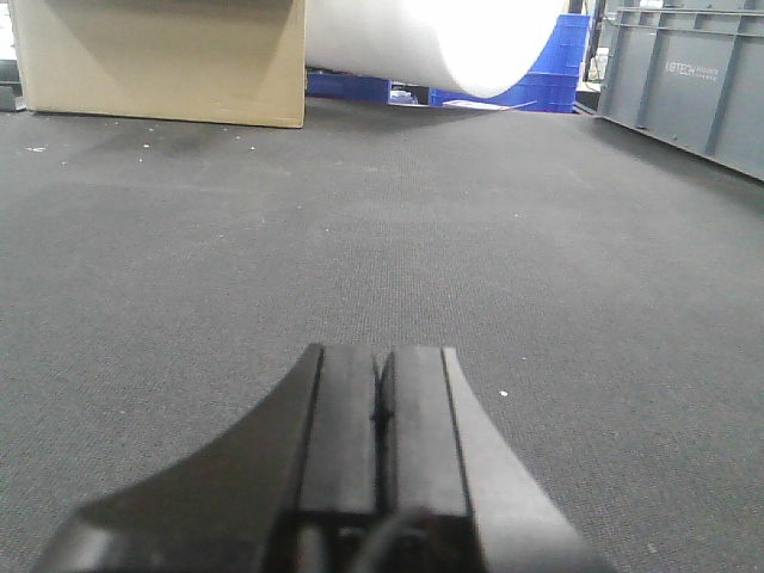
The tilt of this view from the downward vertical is 64°.
